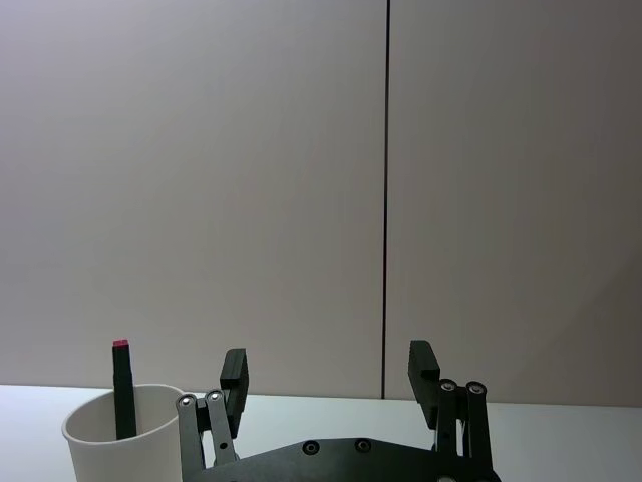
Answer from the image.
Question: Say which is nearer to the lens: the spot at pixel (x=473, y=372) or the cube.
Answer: not in the image

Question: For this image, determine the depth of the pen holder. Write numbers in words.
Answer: twenty-seven centimetres

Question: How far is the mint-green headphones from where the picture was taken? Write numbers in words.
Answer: no mint-green headphones in this image

